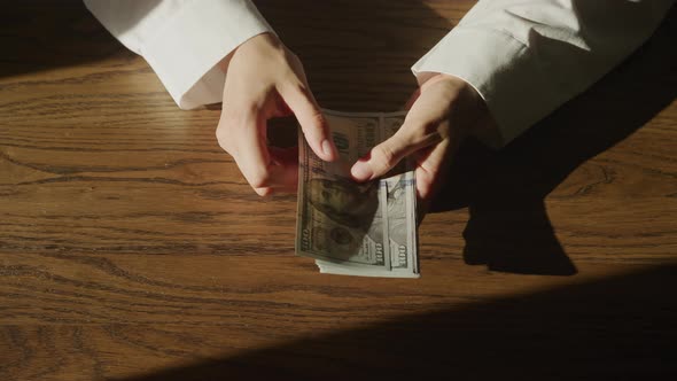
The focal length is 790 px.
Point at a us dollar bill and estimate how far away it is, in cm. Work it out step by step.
Pixel: (355, 205)
Edges: (343, 113), (367, 275)
Apparent size = sqrt((367 - 343)**2 + (275 - 113)**2) = 164 px
Actual size ~ 13.0 cm
Depth = focal length * actual size / apparent size = 790 * 13.0 / 164 = 62.6 cm
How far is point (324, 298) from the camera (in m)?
0.621
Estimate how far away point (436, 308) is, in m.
0.621
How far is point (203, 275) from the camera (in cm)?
62.5
